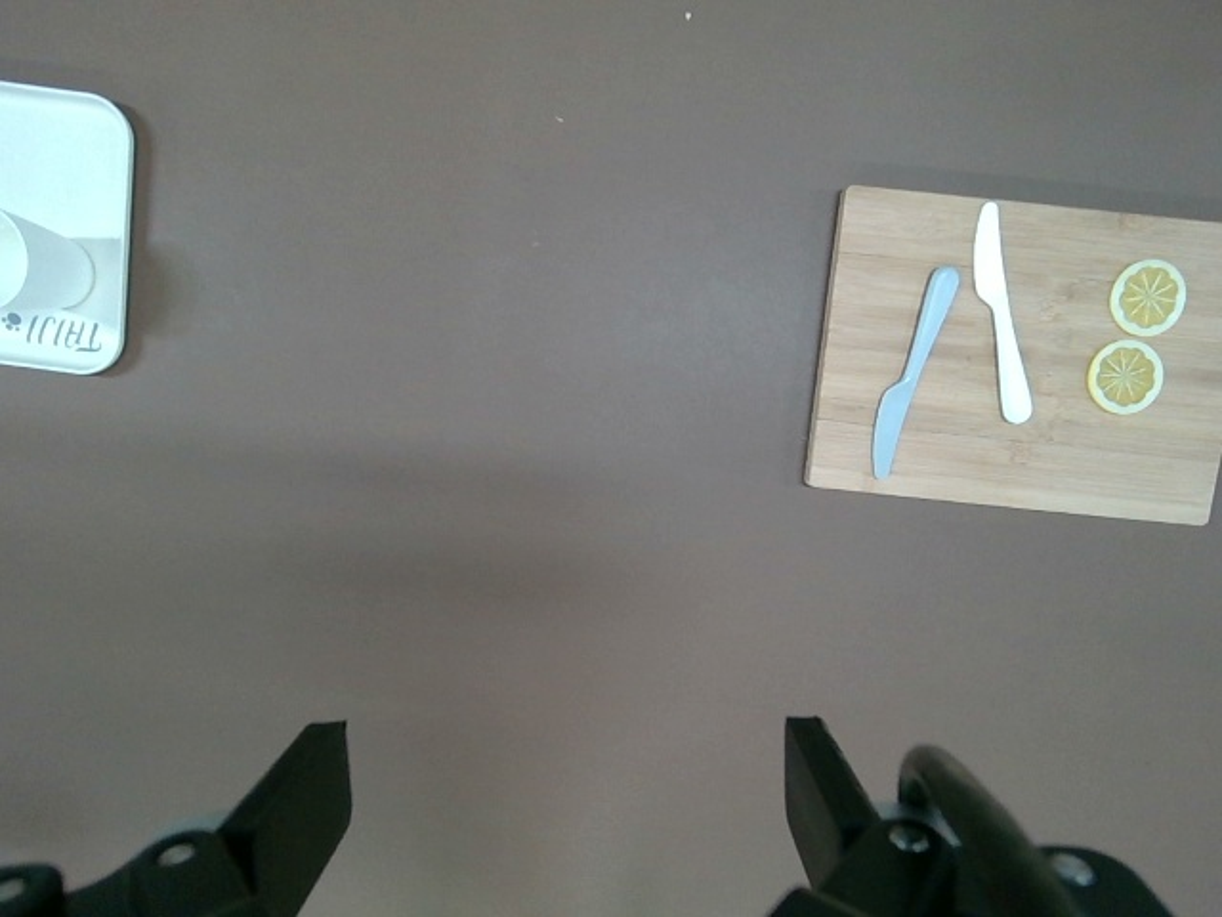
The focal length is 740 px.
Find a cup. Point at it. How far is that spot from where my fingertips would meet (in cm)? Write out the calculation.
Where the fingertips would meet: pixel (566, 730), depth: about 16.4 cm
Cup: pixel (44, 266), depth: about 55.9 cm
Forward = object depth - fingertip depth = 55.9 - 16.4 = 39.5 cm
Right of the fingertips: about -42.5 cm
Down from the fingertips: about -20.9 cm
Total distance = sqrt(forward^2 + right^2 + down^2) = sqrt(39.5^2 + (-42.5)^2 + (-20.9)^2) = 61.7 cm
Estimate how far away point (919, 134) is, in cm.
57.8
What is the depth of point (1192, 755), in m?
0.633
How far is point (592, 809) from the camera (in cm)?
64.9
